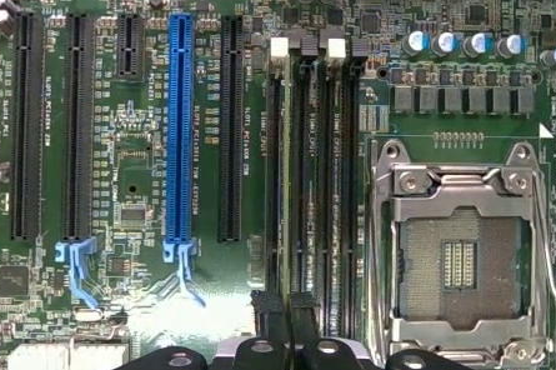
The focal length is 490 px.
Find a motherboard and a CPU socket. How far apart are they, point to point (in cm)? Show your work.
Motherboard: at (136, 181), depth ≈ 20.0 cm
CPU socket: at (461, 256), depth ≈ 20.2 cm
Difference in the image plane ≈ 13.7 cm
Depth difference = 20.2 − 20.0 = 0.2 cm
Total distance = √(difference in the image plane² + depth difference²) = √(13.7² + 0.2²) = 13.7 cm
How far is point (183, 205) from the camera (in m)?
0.194
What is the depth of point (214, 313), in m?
0.200
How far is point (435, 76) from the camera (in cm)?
20.6
